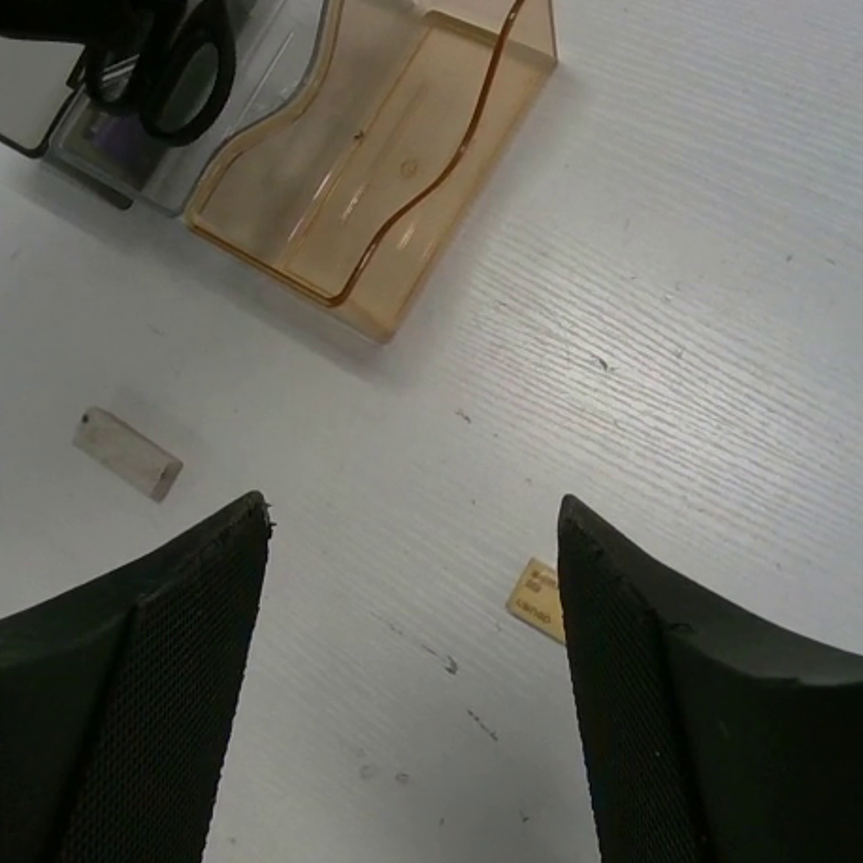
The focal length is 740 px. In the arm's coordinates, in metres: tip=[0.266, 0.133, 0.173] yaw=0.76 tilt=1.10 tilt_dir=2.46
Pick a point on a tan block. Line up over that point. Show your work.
Tan block: pixel (539, 598)
Going straight down, the gripper lands at: (521, 546)
Error right in the image ≈ 0.007 m
Error up in the image ≈ -0.020 m
Image right, in the arm's axes = (cos(yaw), sin(yaw)) = (cos(0.76), sin(0.76)) = (0.725, 0.689)
Image up, in the arm's axes = (-sin(yaw), cos(yaw)) = (-0.689, 0.725)
Move = error right · image right + error up · image up = 0.007 · (0.725, 0.689) + (-0.020) · (-0.689, 0.725) = (0.019, -0.010) m
Target = tip + move = (0.266, 0.133) + (0.019, -0.010) = (0.285, 0.123) m
Length of the move = √(0.019² + (-0.010)²) = 0.021 m
Lined up already (within 0.02 m)? 0.021 ≥ 0.02, so no
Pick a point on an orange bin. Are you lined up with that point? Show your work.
Orange bin: pixel (375, 155)
Going straight down, the gripper lands at: (521, 546)
Error right in the image ≈ -0.067 m
Error up in the image ≈ 0.182 m
Image right, in the arm's axes = (cos(yaw), sin(yaw)) = (cos(0.76), sin(0.76)) = (0.725, 0.689)
Image up, in the arm's axes = (-sin(yaw), cos(yaw)) = (-0.689, 0.725)
Move = error right · image right + error up · image up = -0.067 · (0.725, 0.689) + 0.182 · (-0.689, 0.725) = (-0.174, 0.086) m
Target = tip + move = (0.266, 0.133) + (-0.174, 0.086) = (0.092, 0.219) m
Length of the move = √((-0.174)² + 0.086²) = 0.194 m
Lined up (within 0.02 m)? 0.194 ≥ 0.02, so no
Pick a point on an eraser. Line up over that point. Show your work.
Eraser: pixel (127, 453)
Going straight down, the gripper lands at: (521, 546)
Error right in the image ≈ -0.182 m
Error up in the image ≈ 0.042 m
Image right, in the arm's axes = (cos(yaw), sin(yaw)) = (cos(0.76), sin(0.76)) = (0.725, 0.689)
Image up, in the arm's axes = (-sin(yaw), cos(yaw)) = (-0.689, 0.725)
Move = error right · image right + error up · image up = -0.182 · (0.725, 0.689) + 0.042 · (-0.689, 0.725) = (-0.161, -0.095) m
Target = tip + move = (0.266, 0.133) + (-0.161, -0.095) = (0.105, 0.038) m
Length of the move = √((-0.161)² + (-0.095)²) = 0.187 m
Lined up already (within 0.02 m)? 0.187 ≥ 0.02, so no
